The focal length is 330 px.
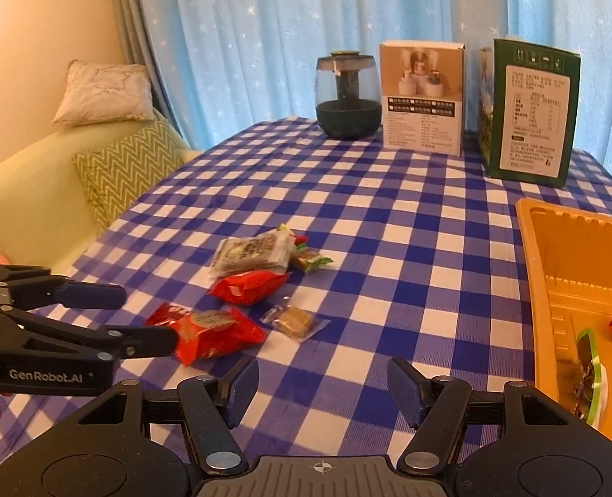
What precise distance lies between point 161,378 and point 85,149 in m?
1.243

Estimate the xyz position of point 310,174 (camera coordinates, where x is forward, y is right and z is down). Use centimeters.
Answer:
(49.3, 0.5, -10.9)

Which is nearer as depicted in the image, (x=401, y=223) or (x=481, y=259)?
(x=481, y=259)

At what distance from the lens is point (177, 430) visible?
189 millimetres

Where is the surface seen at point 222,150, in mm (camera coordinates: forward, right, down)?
(670, -173, -205)

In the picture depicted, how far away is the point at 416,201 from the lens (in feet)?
1.296

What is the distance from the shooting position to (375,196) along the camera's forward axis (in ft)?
1.367

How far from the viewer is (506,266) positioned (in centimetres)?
28.7

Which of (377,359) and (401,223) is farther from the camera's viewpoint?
(401,223)

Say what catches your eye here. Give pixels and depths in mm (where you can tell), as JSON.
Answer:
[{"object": "orange tray", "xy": [545, 249], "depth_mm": 256}, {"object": "pale sofa", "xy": [20, 195]}, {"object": "green-edged packet", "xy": [590, 376], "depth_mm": 145}]

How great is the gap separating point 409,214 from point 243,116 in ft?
3.330

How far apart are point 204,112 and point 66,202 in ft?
2.213

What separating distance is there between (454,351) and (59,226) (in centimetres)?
138.2

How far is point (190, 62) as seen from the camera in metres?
1.178

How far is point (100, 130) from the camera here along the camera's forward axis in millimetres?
1135

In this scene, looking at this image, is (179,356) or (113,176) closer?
(179,356)

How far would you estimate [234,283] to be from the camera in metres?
0.280

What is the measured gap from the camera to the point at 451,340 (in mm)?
233
